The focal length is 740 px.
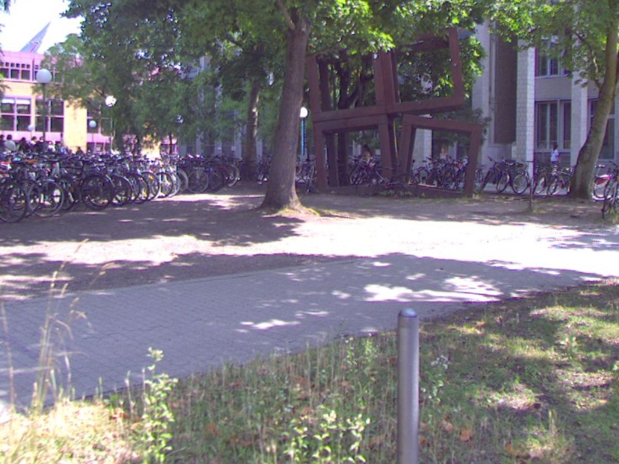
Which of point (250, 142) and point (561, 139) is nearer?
point (250, 142)

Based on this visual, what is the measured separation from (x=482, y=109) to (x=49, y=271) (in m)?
35.8

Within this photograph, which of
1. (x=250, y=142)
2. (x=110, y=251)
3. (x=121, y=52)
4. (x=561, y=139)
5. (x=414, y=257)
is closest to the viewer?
(x=110, y=251)

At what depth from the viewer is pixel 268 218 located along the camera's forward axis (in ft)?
42.4

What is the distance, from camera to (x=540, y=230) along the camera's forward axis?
13.8m

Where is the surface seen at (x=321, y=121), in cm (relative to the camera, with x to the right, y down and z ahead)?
(33, -316, 2202)

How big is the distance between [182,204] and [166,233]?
5.76m

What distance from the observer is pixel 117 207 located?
596 inches

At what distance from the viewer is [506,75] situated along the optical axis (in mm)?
47651

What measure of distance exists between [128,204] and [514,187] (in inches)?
549

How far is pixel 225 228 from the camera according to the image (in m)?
11.8

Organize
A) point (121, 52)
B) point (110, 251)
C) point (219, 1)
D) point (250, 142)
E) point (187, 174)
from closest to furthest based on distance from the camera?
point (110, 251), point (219, 1), point (187, 174), point (121, 52), point (250, 142)

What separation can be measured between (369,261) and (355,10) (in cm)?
404

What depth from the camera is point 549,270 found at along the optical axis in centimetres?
916

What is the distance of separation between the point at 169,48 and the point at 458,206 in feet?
39.8

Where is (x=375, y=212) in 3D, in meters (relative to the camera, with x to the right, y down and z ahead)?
(1.35, -0.40, 15.68)

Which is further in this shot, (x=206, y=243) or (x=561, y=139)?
(x=561, y=139)

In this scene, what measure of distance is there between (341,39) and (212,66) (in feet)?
35.5

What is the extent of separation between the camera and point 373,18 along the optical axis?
1337 cm

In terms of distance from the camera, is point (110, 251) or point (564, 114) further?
point (564, 114)

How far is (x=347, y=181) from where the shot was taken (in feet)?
88.1

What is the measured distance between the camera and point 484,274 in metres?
8.81

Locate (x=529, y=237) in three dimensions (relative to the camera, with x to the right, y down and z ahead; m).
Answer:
(3.53, 0.07, 12.52)
